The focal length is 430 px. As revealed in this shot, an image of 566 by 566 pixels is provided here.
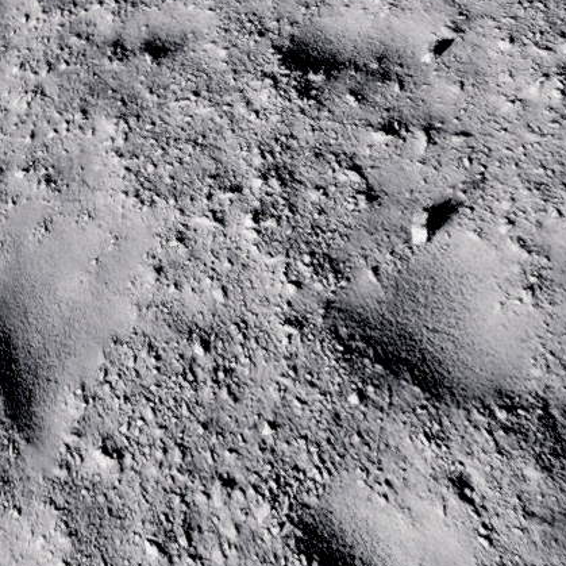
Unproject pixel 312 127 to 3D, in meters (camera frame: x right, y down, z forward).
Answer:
(0.20, -1.10, 3.02)

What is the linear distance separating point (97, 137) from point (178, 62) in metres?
0.91

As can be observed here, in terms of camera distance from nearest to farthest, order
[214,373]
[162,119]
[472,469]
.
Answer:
[472,469] < [214,373] < [162,119]

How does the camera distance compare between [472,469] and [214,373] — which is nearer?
[472,469]

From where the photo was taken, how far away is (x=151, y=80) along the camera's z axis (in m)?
3.44

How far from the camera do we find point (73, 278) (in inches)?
118

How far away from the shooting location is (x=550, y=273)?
2473 millimetres

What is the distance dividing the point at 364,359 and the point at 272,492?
865 millimetres

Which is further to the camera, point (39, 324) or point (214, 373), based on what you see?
point (39, 324)

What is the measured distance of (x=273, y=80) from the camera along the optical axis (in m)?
3.21

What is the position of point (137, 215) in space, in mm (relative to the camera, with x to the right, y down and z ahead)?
(-1077, -498, 3060)

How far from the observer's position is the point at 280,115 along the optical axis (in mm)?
3099

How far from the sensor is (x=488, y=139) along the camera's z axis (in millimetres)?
2777

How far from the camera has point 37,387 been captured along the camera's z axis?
9.16ft

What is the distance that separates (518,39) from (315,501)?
3.18m

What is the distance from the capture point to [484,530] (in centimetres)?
218

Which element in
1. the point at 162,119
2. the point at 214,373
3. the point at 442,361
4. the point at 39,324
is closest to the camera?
the point at 442,361

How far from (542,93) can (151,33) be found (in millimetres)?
3065

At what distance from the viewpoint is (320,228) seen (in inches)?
109

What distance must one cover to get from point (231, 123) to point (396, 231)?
1.46m

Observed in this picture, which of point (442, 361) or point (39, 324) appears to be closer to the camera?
point (442, 361)

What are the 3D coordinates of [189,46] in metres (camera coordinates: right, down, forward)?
(-0.79, -1.99, 3.48)

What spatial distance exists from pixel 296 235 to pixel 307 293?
40 centimetres
